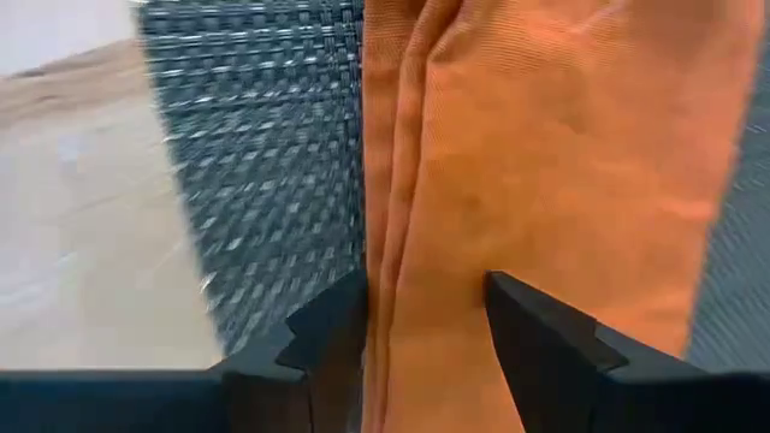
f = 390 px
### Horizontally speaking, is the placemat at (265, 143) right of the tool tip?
No.

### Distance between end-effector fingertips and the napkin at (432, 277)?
approx 0.008 m

